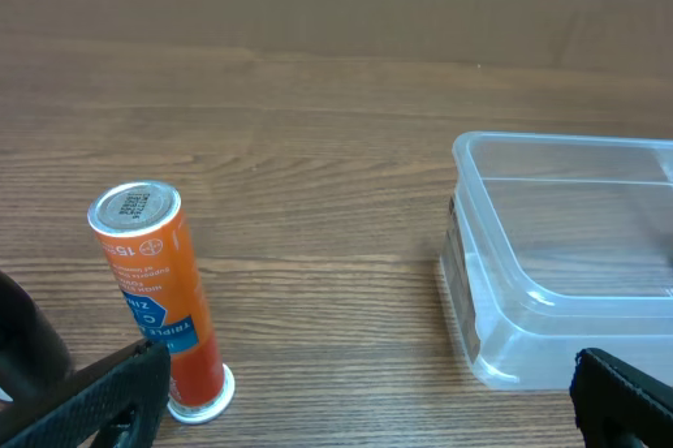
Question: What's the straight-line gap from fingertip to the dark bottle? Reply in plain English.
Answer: My estimate: 174 millimeters.

